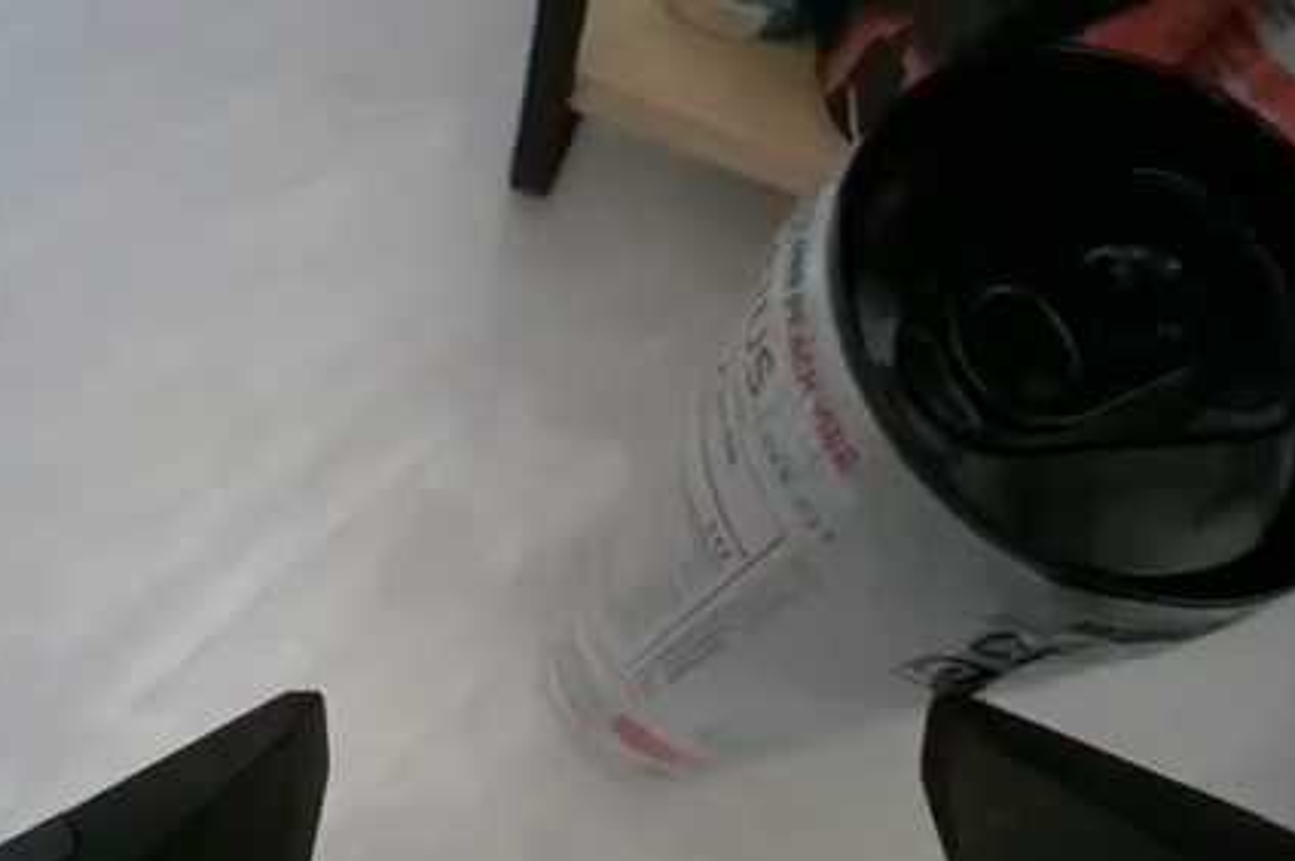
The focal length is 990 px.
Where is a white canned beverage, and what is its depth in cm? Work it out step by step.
Pixel: (1049, 438)
Opposite edges: (880, 128), (1022, 665)
Size in pixels = √((1022 − 880)² + (665 − 128)²) = 555 px
Actual size ≈ 5.1 cm
Distance from the camera = focal length × actual size / size in pixels = 990 × 5.1 / 555 = 9.1 cm
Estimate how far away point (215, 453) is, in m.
0.232
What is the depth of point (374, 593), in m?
0.228
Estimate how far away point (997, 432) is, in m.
0.092
